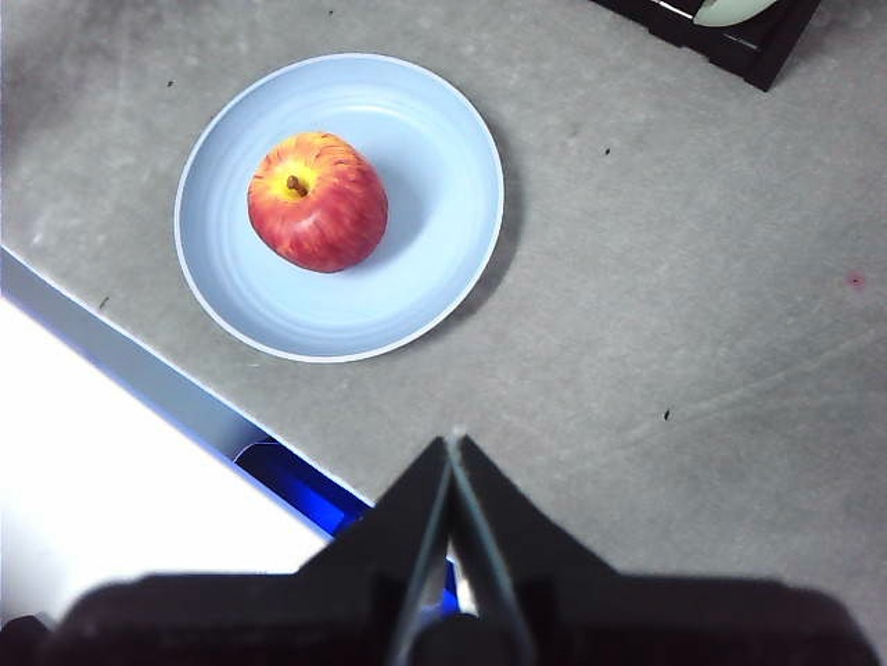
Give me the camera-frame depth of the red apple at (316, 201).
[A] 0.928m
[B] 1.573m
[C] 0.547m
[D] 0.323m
D
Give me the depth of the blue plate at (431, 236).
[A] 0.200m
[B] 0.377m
B
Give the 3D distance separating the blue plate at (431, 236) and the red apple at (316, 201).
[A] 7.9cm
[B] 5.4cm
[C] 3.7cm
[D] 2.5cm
A
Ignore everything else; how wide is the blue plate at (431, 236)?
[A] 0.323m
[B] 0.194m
B
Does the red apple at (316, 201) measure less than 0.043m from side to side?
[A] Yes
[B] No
B
